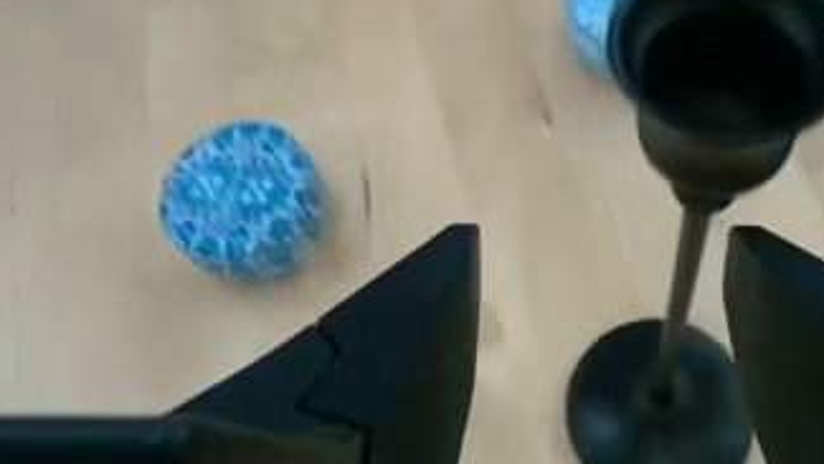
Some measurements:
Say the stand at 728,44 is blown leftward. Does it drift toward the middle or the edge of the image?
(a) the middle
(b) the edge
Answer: (a)
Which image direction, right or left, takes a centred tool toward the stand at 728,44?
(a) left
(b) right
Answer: (b)
